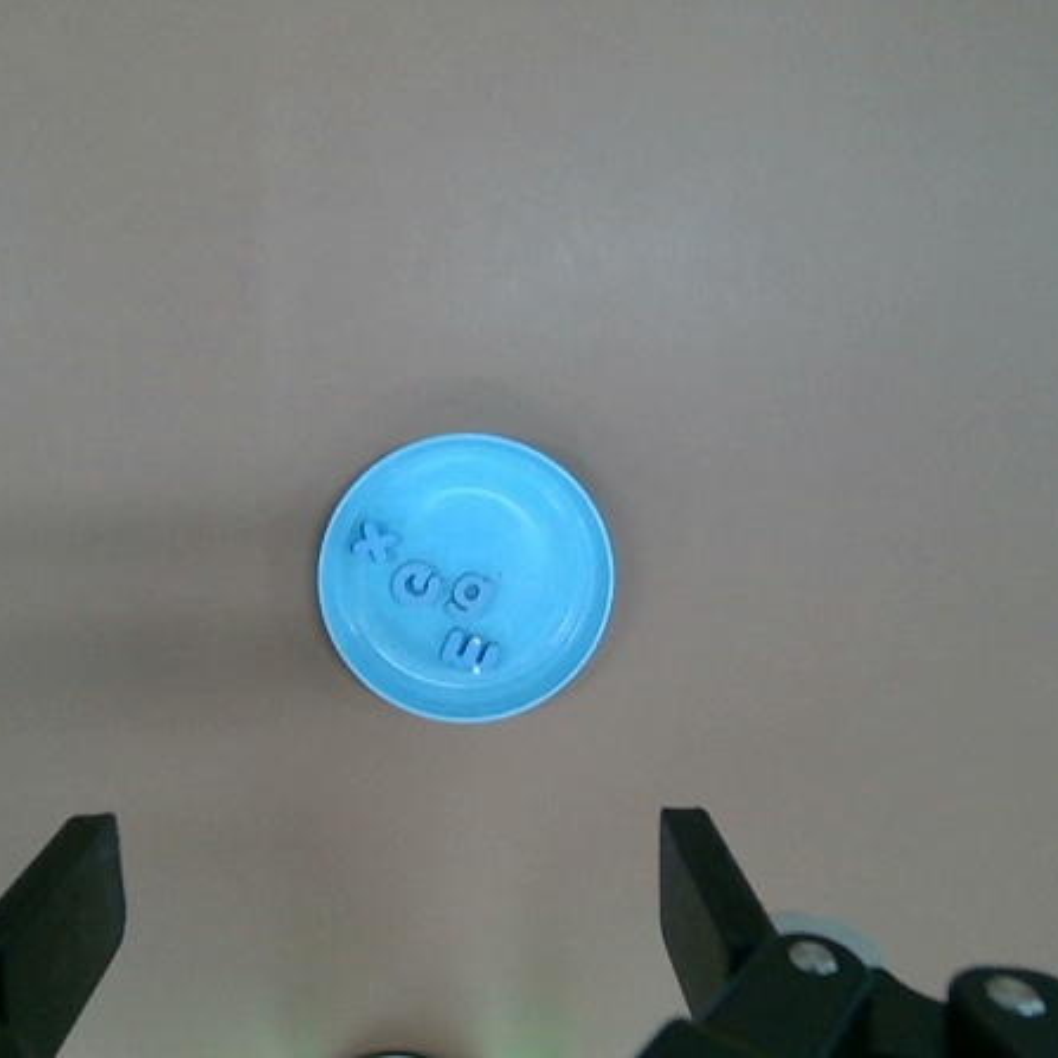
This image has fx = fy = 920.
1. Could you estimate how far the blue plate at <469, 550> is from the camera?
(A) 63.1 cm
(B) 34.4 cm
A
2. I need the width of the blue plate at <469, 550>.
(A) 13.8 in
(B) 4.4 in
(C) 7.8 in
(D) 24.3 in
C
